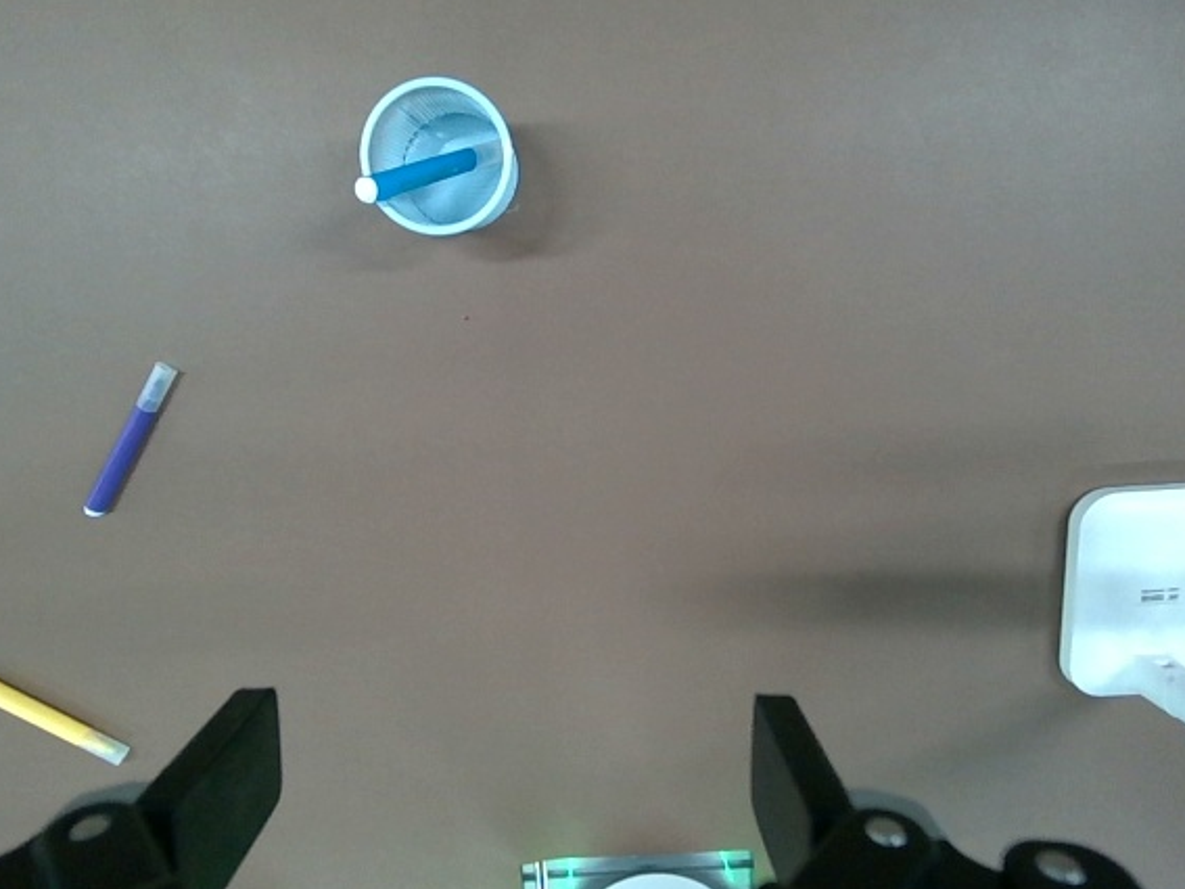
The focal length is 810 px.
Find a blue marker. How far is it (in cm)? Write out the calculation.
Position in the image: (143, 415)
Endpoints: (94, 516), (169, 366)
Span in pixels = sqrt((169 - 94)^2 + (516 - 366)^2) = 168 px
True span: about 13.2 cm
Distance from the camera = focal length * true span / span in pixels = 810 * 13.2 / 168 = 63.6 cm
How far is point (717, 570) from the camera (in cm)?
63.0
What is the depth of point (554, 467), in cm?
61.4
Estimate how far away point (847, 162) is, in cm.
56.9
